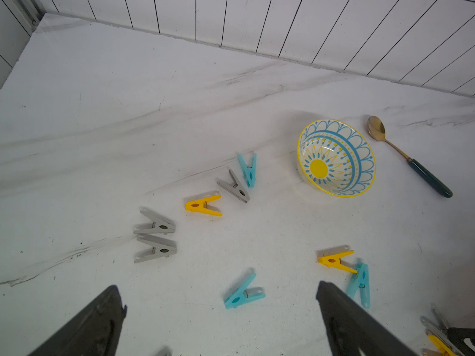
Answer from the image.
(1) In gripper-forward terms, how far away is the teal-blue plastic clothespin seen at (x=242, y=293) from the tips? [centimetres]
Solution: 11.0
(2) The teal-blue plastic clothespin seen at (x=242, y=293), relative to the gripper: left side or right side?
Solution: right
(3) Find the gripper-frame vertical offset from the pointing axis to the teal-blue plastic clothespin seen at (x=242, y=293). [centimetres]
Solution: down 15.8
